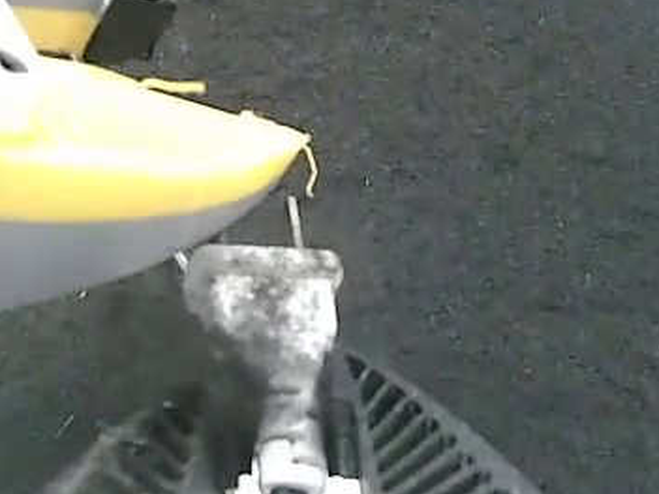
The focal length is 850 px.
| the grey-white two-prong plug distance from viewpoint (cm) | 11 |
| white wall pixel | white wall not found |
